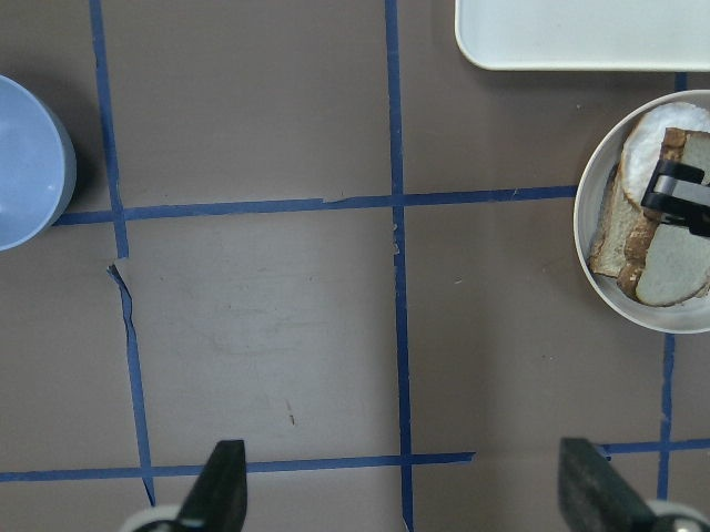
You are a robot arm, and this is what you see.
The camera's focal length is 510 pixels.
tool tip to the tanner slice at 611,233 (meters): 0.338
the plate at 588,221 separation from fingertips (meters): 0.342
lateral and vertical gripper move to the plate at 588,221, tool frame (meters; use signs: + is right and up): [0.179, 0.066]
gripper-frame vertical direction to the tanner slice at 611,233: up
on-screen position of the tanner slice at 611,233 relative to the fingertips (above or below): above
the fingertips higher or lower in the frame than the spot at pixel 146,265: lower
